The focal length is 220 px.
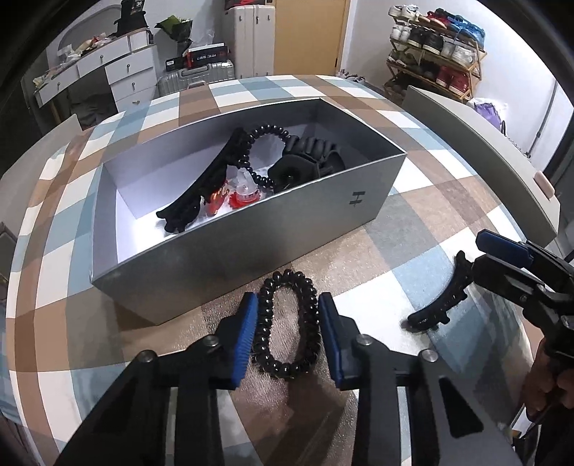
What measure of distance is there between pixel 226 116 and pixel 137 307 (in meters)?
0.134

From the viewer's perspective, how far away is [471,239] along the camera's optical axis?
16.6 centimetres

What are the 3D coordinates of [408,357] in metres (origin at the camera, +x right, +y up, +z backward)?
(0.048, -0.044, -0.070)

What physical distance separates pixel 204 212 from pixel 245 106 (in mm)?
219

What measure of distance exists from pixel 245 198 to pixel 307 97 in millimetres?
276

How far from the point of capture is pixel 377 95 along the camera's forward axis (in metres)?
0.367

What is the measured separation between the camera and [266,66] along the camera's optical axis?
117.0 centimetres

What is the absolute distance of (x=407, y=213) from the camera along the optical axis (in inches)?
6.89

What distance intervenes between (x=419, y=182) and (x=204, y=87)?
430mm

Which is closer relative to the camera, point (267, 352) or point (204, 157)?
point (267, 352)

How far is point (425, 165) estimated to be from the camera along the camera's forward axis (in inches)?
8.89

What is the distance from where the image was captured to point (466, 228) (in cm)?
17.3

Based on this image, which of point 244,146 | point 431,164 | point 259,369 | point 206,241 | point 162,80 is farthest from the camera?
point 162,80

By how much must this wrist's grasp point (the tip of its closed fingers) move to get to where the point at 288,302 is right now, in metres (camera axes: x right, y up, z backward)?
(0.001, 0.001, 0.002)

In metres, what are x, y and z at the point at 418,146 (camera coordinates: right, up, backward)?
(0.188, 0.140, -0.252)

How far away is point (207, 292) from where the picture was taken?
115 millimetres

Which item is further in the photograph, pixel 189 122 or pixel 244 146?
pixel 189 122

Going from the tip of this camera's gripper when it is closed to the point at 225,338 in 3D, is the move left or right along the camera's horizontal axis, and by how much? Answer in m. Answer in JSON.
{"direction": "left", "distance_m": 0.024}

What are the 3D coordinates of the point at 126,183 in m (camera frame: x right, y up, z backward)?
(-0.113, 0.043, -0.121)

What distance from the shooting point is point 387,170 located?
4.66 inches

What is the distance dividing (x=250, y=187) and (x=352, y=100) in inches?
12.32

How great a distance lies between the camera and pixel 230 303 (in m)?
0.125

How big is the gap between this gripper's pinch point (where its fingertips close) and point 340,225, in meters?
0.059

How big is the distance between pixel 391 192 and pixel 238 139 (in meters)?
0.144

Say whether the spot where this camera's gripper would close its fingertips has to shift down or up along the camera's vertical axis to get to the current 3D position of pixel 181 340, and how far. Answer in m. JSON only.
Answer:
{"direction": "down", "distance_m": 0.021}

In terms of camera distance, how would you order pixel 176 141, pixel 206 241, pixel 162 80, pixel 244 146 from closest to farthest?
pixel 206 241, pixel 176 141, pixel 244 146, pixel 162 80

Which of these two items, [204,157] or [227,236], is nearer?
[227,236]
